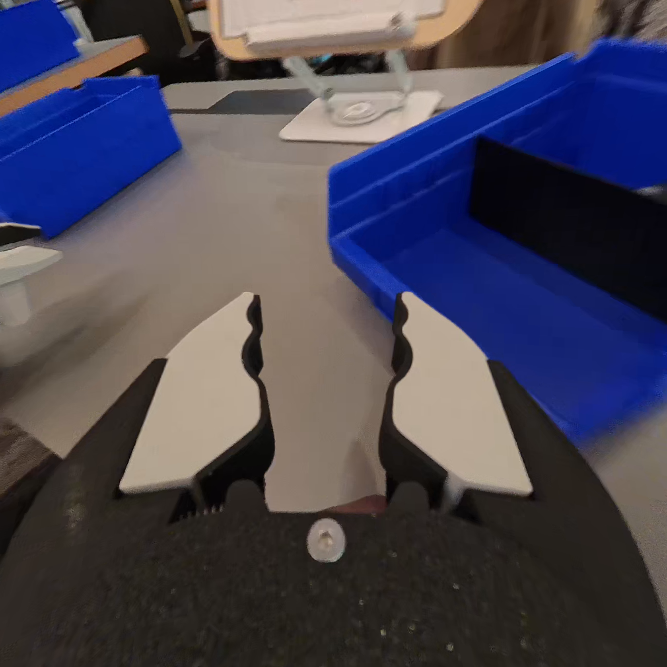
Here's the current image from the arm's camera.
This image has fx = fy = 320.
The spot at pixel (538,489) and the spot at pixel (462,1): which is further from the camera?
the spot at pixel (462,1)
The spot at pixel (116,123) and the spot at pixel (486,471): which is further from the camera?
the spot at pixel (116,123)
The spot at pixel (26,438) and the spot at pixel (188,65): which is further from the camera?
the spot at pixel (188,65)
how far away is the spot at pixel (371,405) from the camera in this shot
around 22.6 cm
